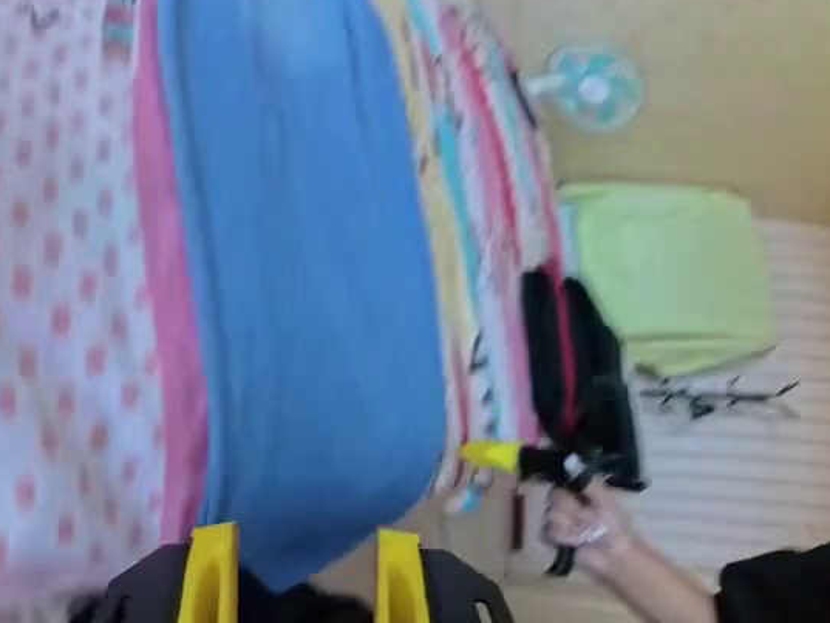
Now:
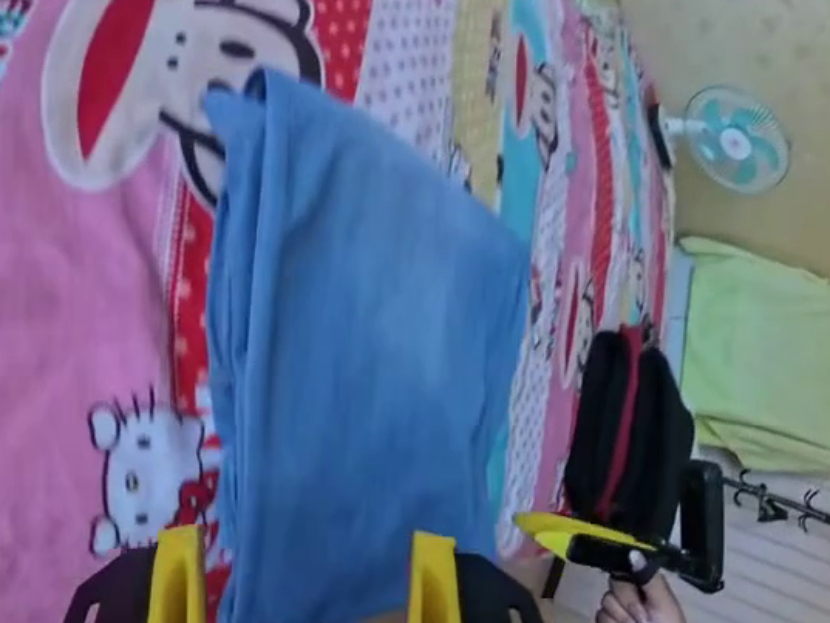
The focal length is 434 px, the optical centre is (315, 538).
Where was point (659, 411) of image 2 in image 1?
[590, 331]
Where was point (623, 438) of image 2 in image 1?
[567, 356]
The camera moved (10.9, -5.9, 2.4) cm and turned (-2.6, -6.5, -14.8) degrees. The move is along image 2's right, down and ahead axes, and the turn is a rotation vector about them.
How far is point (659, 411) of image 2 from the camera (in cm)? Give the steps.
Match in image 1: (590, 331)
Lens distortion: too large to triangulate
Estimated depth: about 50.4 cm
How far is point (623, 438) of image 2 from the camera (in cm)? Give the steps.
Match in image 1: (567, 356)
Lens distortion: too large to triangulate
Estimated depth: about 53.0 cm
